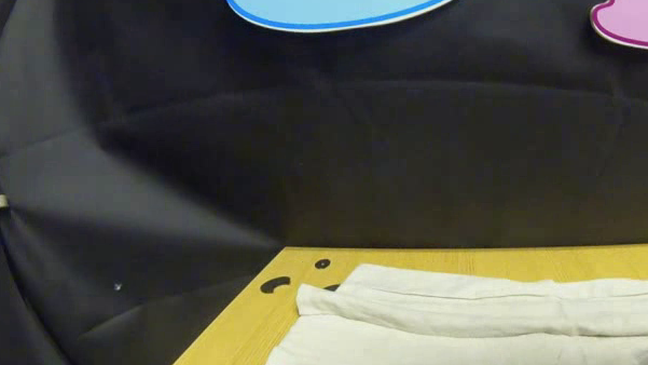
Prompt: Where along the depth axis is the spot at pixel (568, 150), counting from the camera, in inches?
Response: About 12.6 in

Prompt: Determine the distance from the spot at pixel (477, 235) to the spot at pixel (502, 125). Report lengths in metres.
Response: About 0.184 m

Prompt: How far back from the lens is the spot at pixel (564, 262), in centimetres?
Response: About 36.2 cm

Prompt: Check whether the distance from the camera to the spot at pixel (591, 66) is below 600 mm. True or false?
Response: True

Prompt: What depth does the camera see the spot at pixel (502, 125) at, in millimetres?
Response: About 333 mm

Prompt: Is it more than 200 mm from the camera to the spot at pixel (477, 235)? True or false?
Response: True

